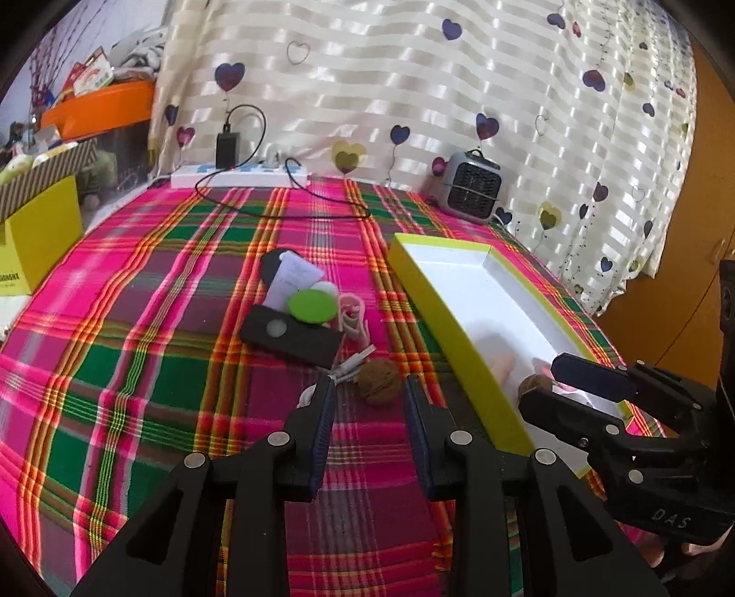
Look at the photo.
[request] Hey, which is nearer the camera, the green disc at [310, 305] or the grey heater at [471, 185]?
[reply] green disc
[request] Does the width of the green disc at [310, 305] exceed 15 millimetres?
[reply] yes
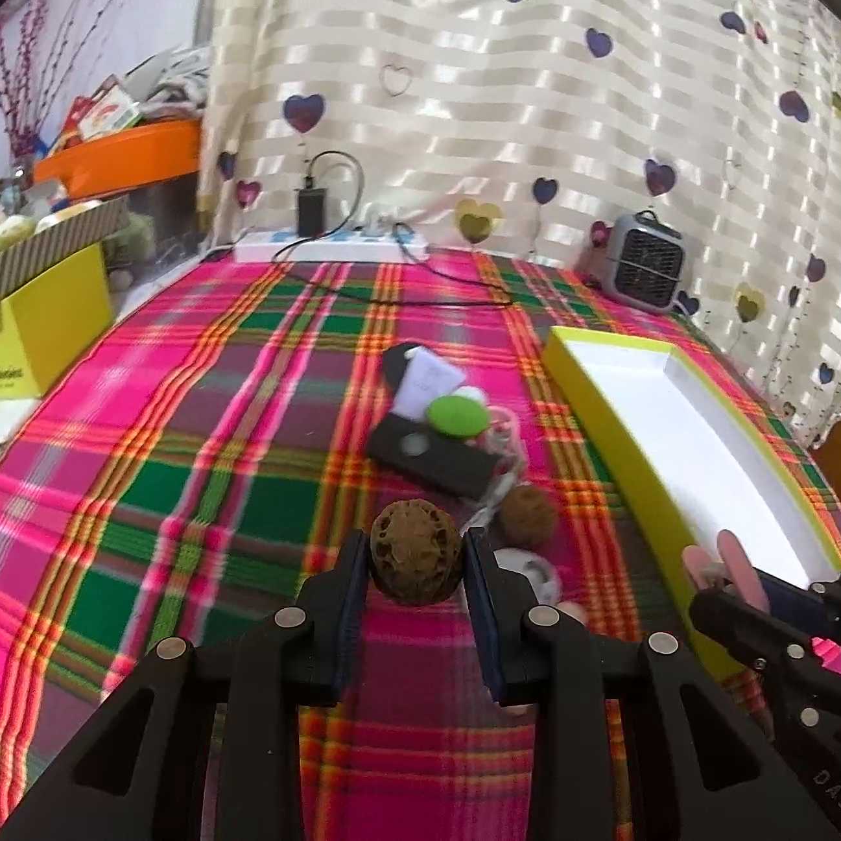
[request] Does the width of the green round lid at [454, 415] exceed 80 millimetres?
[reply] no
